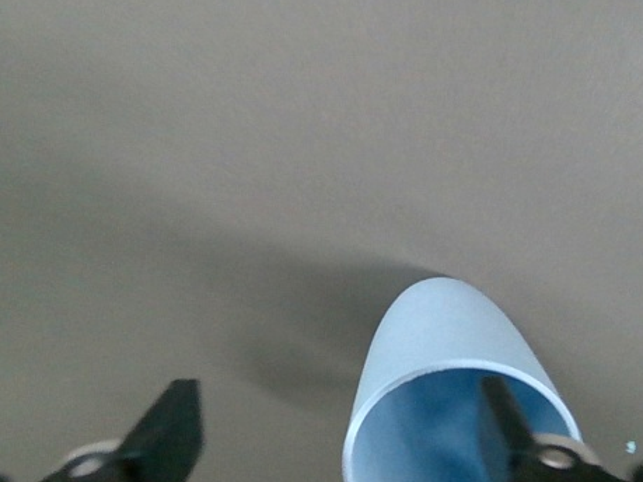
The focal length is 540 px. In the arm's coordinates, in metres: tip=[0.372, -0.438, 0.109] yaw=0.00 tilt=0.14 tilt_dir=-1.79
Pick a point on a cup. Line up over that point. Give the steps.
Cup: pixel (415, 474)
Where the gripper would land: (360, 288)
Offset right in the image: about 0.024 m
Offset up in the image: about -0.043 m
Image right, in the arm's axes = (cos(yaw), sin(yaw)) = (cos(0.00), sin(0.00)) = (1.000, 0.000)
Image up, in the arm's axes = (-sin(yaw), cos(yaw)) = (0.000, 1.000)
Move = offset right * image right + offset up * image up = 0.024 * (1.000, 0.000) + (-0.043) * (0.000, 1.000) = (0.024, -0.043) m
Goal = tip + move = (0.372, -0.438) + (0.024, -0.043) = (0.396, -0.481) m
Length of the move = sqrt(0.024^2 + (-0.043)^2) = 0.049 m
Lined up before the move (within 0.02 m)? 0.049 >= 0.02, so no
